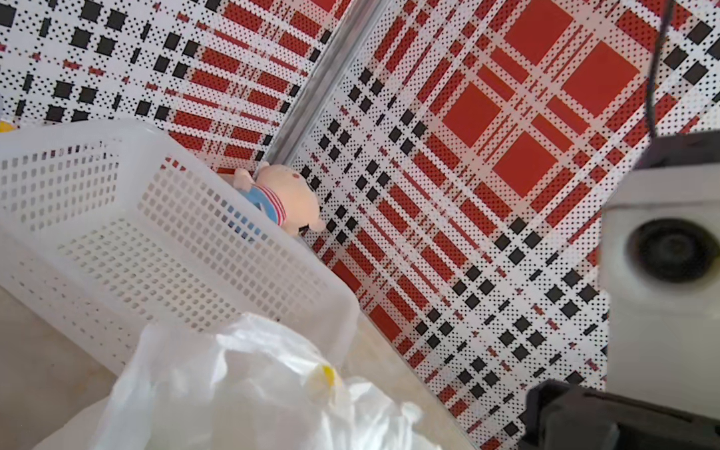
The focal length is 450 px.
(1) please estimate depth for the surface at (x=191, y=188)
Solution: 0.565 m.
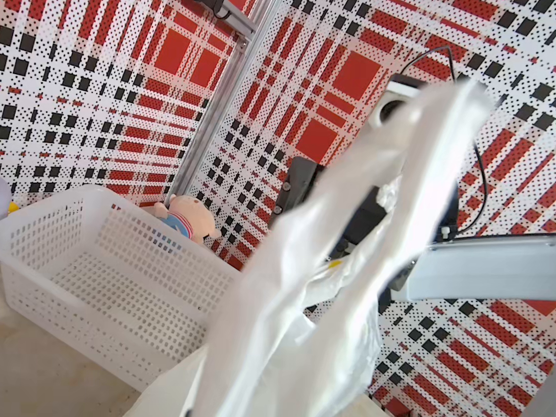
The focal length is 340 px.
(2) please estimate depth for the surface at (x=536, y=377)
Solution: 0.712 m.
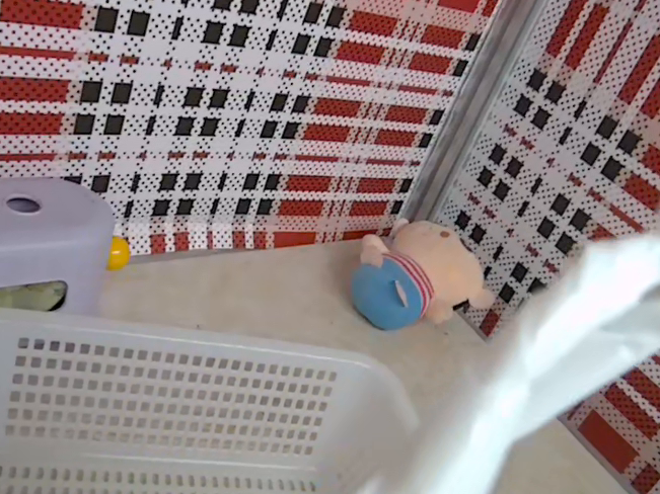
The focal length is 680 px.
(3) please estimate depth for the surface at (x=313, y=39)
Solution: 0.743 m.
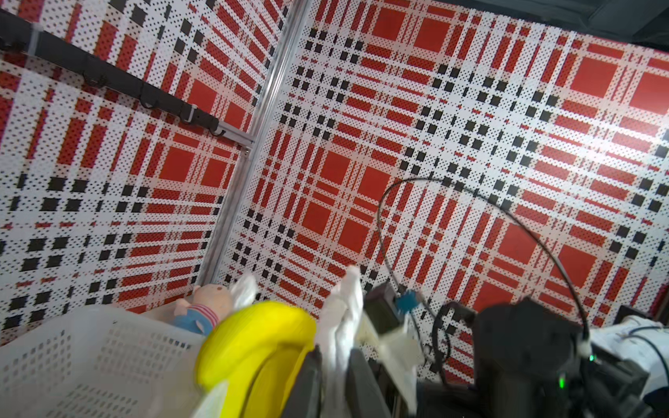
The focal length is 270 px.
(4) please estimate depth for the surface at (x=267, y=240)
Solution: 0.780 m.
